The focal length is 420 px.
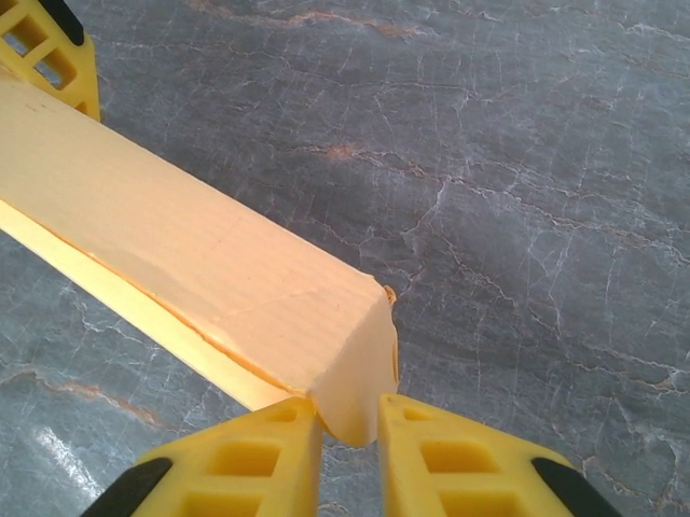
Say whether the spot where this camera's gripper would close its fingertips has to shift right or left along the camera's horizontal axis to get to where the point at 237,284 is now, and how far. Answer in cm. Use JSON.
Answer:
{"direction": "left", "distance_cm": 2.5}

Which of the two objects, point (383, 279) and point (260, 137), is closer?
point (383, 279)

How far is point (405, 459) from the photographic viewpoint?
0.212 feet

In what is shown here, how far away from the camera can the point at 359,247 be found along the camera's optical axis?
221 mm

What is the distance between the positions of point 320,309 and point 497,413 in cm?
13.4

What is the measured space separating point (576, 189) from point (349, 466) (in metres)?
0.183

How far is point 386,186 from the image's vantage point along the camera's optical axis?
233 mm

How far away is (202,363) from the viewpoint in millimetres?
97

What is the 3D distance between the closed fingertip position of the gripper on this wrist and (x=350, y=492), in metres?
0.109

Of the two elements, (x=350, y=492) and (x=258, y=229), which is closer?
(x=258, y=229)

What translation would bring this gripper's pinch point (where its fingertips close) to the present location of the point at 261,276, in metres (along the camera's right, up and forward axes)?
(-0.020, 0.030, 0.001)

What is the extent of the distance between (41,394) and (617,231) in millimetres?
299

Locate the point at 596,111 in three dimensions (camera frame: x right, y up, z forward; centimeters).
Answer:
(14.5, 8.4, 24.4)

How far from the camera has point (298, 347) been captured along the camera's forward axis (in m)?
0.084

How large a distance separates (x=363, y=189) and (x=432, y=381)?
10.7 cm

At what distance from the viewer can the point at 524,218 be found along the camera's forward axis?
22.2 cm

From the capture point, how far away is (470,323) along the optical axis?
20.3cm

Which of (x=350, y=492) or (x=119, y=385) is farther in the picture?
(x=119, y=385)

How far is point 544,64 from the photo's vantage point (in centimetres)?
25.9

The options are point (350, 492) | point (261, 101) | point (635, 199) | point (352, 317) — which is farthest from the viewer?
point (261, 101)

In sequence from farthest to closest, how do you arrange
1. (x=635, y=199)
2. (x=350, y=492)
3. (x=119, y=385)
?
(x=635, y=199) → (x=119, y=385) → (x=350, y=492)

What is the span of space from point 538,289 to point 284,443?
0.174 meters

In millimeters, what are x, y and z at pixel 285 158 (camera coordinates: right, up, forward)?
(-37, 55, 243)

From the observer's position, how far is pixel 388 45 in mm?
271

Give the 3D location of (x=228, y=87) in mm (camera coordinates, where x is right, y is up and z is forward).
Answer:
(-77, 106, 265)

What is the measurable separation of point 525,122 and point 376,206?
0.337 feet

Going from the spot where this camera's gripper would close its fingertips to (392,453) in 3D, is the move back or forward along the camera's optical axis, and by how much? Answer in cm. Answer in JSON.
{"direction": "back", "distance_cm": 2.5}
